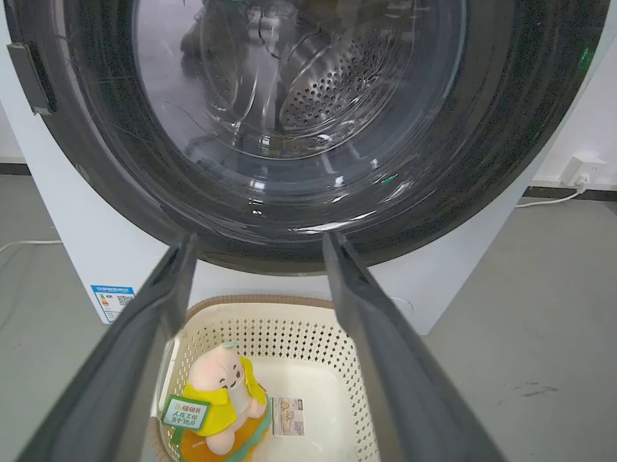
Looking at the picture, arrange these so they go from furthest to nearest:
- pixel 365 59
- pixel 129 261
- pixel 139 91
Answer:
pixel 129 261
pixel 365 59
pixel 139 91

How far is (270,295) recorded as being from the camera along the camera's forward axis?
48.4 centimetres

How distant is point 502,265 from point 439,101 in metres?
0.658

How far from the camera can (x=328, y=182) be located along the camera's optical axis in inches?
15.31

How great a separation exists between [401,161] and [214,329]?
14.58 inches

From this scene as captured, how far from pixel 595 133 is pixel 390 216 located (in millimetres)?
1010

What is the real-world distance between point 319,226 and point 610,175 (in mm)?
1220

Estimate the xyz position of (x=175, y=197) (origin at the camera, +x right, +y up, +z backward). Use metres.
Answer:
(-0.151, 0.037, -0.336)

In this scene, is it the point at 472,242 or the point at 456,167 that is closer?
the point at 456,167

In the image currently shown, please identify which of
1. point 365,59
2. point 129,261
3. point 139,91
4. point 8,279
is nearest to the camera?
point 139,91

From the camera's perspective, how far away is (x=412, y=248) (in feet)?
1.277

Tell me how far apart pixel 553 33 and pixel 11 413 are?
814 millimetres

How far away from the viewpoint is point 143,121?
302 mm

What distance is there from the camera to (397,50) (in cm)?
32.6

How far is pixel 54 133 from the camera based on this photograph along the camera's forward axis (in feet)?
0.870

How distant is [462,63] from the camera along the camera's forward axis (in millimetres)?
296

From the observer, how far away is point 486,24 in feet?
0.870

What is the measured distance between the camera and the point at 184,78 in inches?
12.15

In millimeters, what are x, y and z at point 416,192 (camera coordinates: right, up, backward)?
(112, 40, -347)

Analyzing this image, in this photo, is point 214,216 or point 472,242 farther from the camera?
point 472,242

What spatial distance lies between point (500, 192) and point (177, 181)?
0.343 metres

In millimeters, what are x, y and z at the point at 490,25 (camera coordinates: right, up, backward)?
(149, 169, -264)
